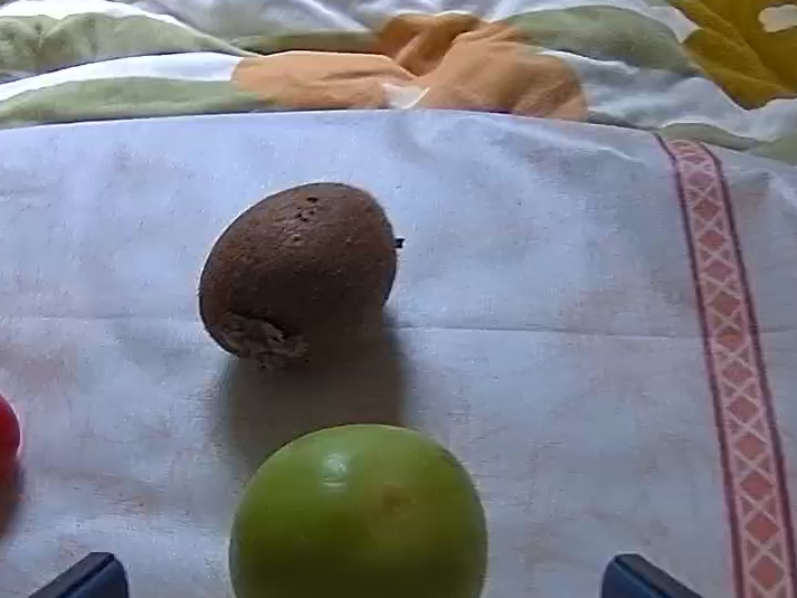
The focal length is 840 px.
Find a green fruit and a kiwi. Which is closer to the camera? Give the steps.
Green fruit: pixel (356, 546), depth: about 15.0 cm
Kiwi: pixel (300, 273), depth: about 20.5 cm
Comparison: 15.0 < 20.5
Closer: green fruit
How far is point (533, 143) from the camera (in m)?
0.290
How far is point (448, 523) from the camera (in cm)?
15.3
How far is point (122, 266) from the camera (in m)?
0.268
